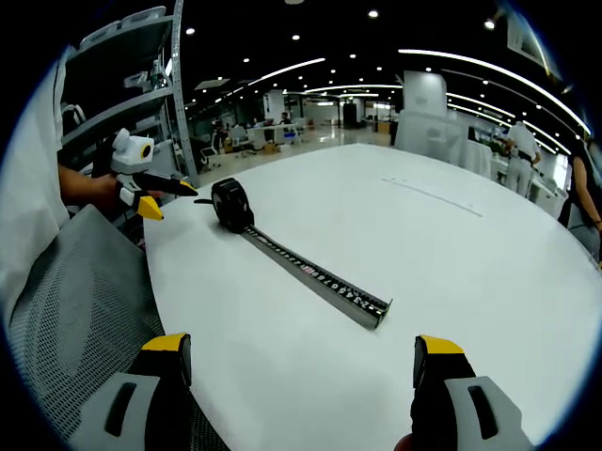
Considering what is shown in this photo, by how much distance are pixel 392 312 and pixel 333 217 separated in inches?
7.99

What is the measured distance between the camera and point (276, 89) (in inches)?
188.97

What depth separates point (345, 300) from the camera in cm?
19.0

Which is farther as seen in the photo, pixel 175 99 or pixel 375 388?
pixel 175 99

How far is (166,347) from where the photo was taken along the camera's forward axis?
0.077m

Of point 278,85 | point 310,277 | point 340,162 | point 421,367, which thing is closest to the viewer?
point 421,367

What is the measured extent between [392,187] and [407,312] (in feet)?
1.168

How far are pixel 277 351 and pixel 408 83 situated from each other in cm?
568.2

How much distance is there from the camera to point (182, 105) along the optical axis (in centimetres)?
71.6

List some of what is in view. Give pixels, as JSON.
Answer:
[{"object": "mesh chair", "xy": [84, 311]}]

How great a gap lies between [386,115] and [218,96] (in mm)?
5040

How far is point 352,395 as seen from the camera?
12.3 cm

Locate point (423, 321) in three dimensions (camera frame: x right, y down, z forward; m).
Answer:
(0.126, 0.088, 0.169)

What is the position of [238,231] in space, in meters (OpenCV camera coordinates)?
(-0.111, -0.012, 0.325)

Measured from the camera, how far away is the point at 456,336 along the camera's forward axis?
0.144 meters

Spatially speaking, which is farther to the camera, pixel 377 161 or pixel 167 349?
pixel 377 161

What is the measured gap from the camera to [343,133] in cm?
483.3

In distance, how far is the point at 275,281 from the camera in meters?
0.235
